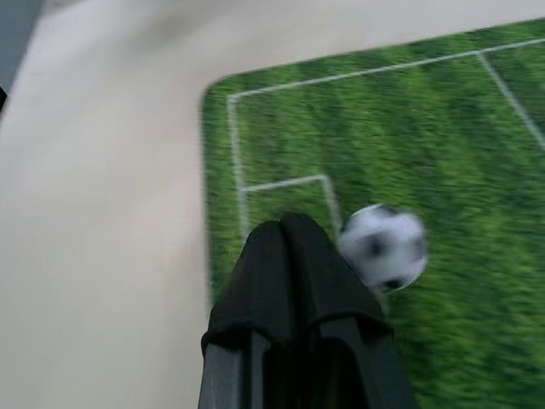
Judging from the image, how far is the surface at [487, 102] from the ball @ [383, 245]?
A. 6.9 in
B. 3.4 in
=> B
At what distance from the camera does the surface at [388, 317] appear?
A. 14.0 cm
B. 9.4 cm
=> B
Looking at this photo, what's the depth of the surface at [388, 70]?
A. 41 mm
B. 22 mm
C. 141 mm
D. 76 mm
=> C
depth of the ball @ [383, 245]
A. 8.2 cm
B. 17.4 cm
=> A
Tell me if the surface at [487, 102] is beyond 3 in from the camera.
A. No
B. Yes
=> B
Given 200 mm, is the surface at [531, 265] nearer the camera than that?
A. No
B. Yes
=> B
